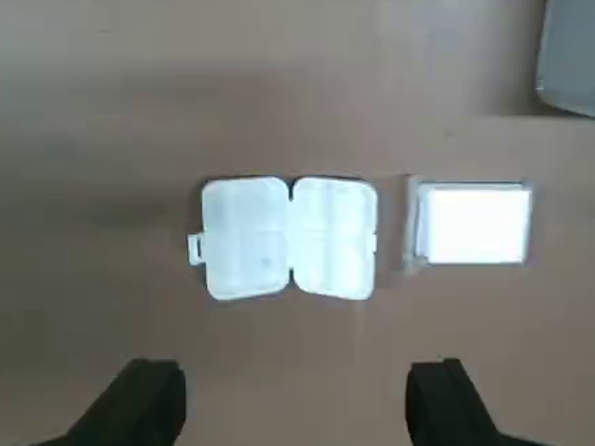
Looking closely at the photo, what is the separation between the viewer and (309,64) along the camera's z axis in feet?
1.45

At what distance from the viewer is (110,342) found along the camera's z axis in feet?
1.75

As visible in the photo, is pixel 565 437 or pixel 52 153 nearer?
pixel 52 153

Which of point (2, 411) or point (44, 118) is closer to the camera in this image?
point (44, 118)

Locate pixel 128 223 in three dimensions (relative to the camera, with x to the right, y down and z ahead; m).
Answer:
(-0.155, 0.000, 0.493)

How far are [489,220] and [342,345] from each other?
0.19m

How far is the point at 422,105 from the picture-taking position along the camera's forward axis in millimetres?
450

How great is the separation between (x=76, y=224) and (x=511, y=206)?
0.40m

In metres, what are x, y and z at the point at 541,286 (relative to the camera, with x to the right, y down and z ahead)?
(0.241, 0.063, 0.505)

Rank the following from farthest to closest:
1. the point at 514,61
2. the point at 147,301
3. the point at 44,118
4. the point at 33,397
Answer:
1. the point at 33,397
2. the point at 147,301
3. the point at 44,118
4. the point at 514,61

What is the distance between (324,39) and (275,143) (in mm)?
97

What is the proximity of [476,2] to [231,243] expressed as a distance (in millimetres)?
295

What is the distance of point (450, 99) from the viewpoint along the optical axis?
1.468ft

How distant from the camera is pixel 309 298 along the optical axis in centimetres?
51.4

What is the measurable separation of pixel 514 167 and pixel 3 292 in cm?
49.6

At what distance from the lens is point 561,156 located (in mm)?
461

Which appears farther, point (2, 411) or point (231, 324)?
point (2, 411)

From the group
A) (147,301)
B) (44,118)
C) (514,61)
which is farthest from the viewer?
(147,301)

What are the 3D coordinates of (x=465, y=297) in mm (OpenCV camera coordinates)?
(166, 74, 510)

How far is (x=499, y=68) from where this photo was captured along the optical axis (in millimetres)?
437

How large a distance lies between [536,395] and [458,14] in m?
0.40

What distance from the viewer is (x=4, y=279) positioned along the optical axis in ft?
1.69

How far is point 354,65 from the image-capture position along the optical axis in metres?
0.44
